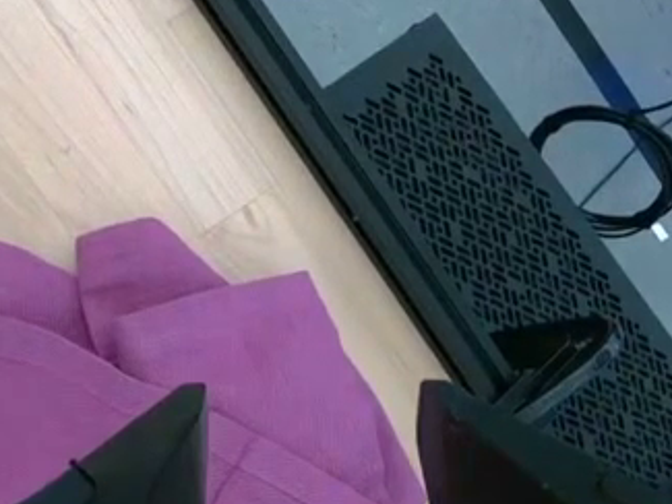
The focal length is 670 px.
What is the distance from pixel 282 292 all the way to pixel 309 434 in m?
0.060

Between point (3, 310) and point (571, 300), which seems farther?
point (571, 300)

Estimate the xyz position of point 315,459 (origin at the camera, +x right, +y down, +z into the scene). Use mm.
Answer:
(-8, 82, 260)

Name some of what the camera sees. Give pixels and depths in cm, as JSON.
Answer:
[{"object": "cloth", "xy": [102, 395], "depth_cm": 23.5}]

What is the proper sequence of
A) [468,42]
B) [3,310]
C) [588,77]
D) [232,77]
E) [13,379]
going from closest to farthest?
1. [13,379]
2. [3,310]
3. [232,77]
4. [468,42]
5. [588,77]

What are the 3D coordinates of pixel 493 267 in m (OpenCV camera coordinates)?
(0.151, 0.017, 0.684)

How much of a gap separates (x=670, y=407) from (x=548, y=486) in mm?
738

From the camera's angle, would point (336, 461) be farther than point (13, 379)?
Yes

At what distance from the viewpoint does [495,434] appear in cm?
8.5

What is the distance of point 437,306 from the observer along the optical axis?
0.316 meters

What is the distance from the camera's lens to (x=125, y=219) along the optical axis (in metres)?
0.285

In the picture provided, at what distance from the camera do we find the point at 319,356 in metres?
0.277

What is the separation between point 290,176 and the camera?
31.9 cm

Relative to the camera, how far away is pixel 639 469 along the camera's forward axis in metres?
0.693

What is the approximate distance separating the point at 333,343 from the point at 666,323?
55.22 inches

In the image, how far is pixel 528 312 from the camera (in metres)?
0.688

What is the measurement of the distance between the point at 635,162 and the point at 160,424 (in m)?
1.604

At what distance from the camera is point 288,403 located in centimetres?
26.3
